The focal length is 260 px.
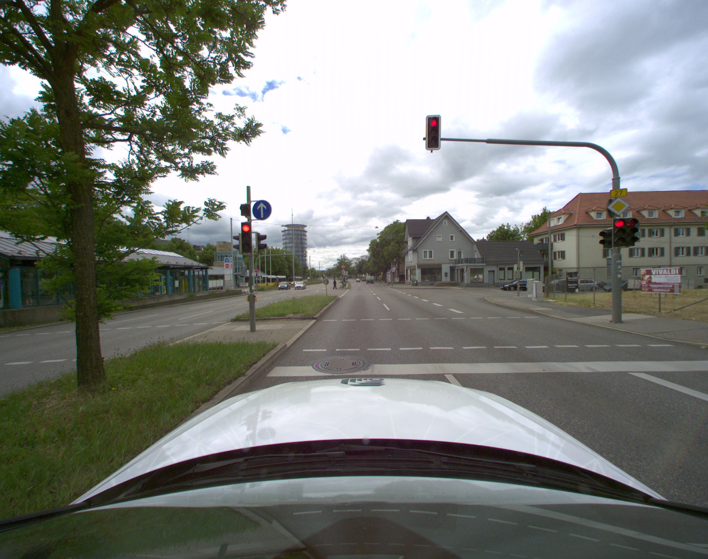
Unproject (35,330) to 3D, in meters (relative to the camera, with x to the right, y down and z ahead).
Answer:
(-13.14, 2.13, 10.76)

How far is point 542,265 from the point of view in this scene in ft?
130

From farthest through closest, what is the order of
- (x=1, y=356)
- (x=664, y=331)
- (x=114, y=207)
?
(x=664, y=331) > (x=1, y=356) > (x=114, y=207)

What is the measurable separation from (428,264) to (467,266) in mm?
6300

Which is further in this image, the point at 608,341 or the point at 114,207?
the point at 608,341

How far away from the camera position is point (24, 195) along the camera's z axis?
2786 mm

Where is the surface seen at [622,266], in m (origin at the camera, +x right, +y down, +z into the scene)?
(39.32, -1.74, 39.56)

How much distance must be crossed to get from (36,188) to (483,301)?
729 inches

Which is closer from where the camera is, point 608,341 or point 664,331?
point 608,341

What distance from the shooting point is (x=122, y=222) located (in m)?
3.52

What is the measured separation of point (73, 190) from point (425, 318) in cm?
944

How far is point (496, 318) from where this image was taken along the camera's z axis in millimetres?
9942

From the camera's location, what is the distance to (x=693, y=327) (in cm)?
703

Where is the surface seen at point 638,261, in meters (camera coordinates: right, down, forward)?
(41.71, -2.37, 39.48)

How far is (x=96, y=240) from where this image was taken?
303cm

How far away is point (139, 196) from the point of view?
130 inches

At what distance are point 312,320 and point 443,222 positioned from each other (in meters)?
38.8

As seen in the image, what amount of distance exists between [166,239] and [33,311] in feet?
47.2

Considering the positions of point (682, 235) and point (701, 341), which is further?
point (682, 235)

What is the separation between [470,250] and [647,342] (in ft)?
130

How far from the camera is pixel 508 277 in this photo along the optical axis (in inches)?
1558

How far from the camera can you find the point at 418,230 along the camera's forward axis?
47.1 meters

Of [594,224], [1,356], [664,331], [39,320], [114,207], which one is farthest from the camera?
[594,224]
